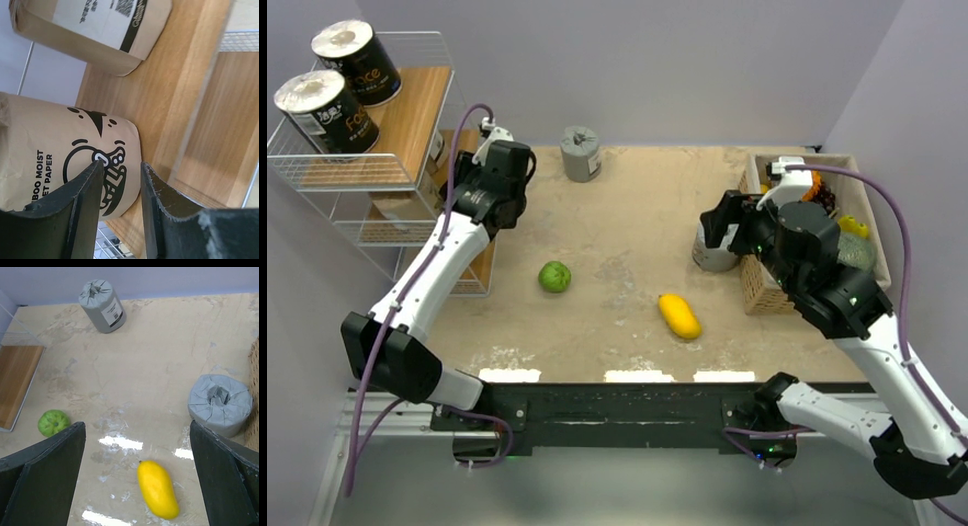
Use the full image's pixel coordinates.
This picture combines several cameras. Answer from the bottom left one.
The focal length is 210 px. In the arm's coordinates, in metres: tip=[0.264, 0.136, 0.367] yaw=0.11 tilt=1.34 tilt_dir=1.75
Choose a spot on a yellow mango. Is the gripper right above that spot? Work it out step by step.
Yellow mango: at (158, 487)
Going straight down, the gripper lands at: (182, 478)
Offset right in the picture ≈ -0.042 m
Offset up in the picture ≈ -0.023 m
Picture right, in the arm's axes = (cos(yaw), sin(yaw)) = (cos(0.11), sin(0.11)) = (0.994, 0.110)
Picture up, in the arm's axes = (-sin(yaw), cos(yaw)) = (-0.110, 0.994)
Move = offset right × picture right + offset up × picture up = -0.042 × (0.994, 0.110) + (-0.023) × (-0.110, 0.994) = (-0.039, -0.027) m
Goal = tip + move = (0.264, 0.136) + (-0.039, -0.027) = (0.225, 0.109) m
Length of the move = √((-0.039)² + (-0.027)²) = 0.047 m
Lined up (within 0.02 m)? 0.047 ≥ 0.02, so no
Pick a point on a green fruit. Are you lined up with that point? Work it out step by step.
Green fruit: at (54, 423)
Going straight down, the gripper lands at: (182, 478)
Offset right in the picture ≈ -0.293 m
Offset up in the picture ≈ 0.127 m
Picture right, in the arm's axes = (cos(yaw), sin(yaw)) = (cos(0.11), sin(0.11)) = (0.994, 0.110)
Picture up, in the arm's axes = (-sin(yaw), cos(yaw)) = (-0.110, 0.994)
Move = offset right × picture right + offset up × picture up = -0.293 × (0.994, 0.110) + 0.127 × (-0.110, 0.994) = (-0.305, 0.094) m
Goal = tip + move = (0.264, 0.136) + (-0.305, 0.094) = (-0.041, 0.230) m
Length of the move = √((-0.305)² + 0.094²) = 0.319 m
Lined up (within 0.02 m)? 0.319 ≥ 0.02, so no
